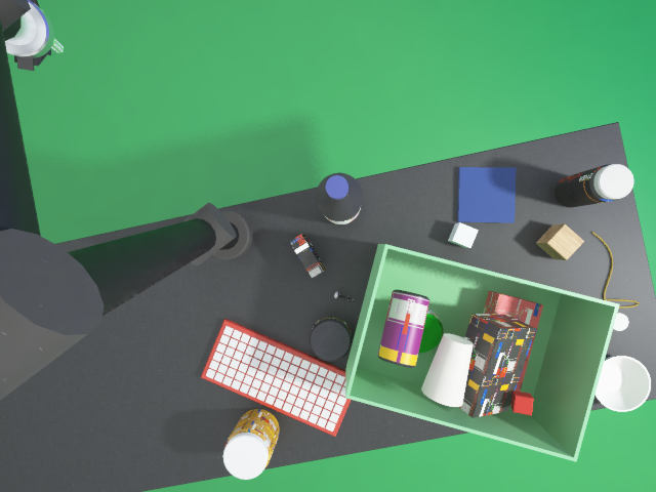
Of the cube at (462,235) and the cup at (449,371), the lower depth value goes to the cup.
Of the surface at (35,35) and the surface at (377,361), the more remote from the camera is the surface at (377,361).
The photo places the keyboard at (278,376) at a depth of 835 mm.
Weighing the surface at (160,71) against the surface at (240,250) for camera distance, the nearer is the surface at (240,250).
In camera coordinates, the surface at (211,288) has a depth of 859 mm.
